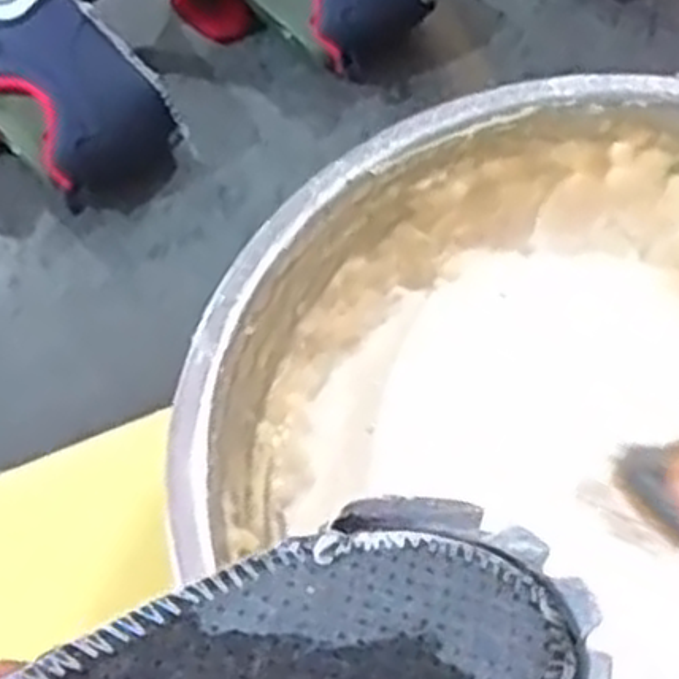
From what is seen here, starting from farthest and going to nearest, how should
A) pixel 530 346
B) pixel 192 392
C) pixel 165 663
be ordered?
pixel 530 346, pixel 192 392, pixel 165 663

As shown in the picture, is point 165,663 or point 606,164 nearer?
point 165,663

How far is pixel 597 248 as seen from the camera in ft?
1.66

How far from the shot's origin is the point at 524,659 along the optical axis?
1.027ft

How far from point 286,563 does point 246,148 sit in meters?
0.40

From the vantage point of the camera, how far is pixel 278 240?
44.9 cm

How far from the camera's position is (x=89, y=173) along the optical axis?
0.62 metres

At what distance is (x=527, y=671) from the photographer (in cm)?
31.1

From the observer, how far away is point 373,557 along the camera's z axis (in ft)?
1.04

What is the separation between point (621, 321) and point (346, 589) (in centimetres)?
22.9

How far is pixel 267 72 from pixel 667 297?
319mm

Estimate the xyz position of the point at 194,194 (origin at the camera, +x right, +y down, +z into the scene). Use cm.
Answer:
(-8.1, -8.3, 65.0)

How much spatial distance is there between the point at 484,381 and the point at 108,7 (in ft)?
1.27

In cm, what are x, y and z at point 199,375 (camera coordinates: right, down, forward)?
(-5.1, 1.4, 42.2)

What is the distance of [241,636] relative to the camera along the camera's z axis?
29.9cm

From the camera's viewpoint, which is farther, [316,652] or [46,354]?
[46,354]

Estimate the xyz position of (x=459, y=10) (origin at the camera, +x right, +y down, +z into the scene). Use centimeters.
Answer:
(7.9, -21.4, 71.3)

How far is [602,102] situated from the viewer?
18.75 inches

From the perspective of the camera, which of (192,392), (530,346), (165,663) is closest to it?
(165,663)

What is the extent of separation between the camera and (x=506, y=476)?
1.507ft

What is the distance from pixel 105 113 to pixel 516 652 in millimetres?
407

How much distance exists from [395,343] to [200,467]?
0.13 metres
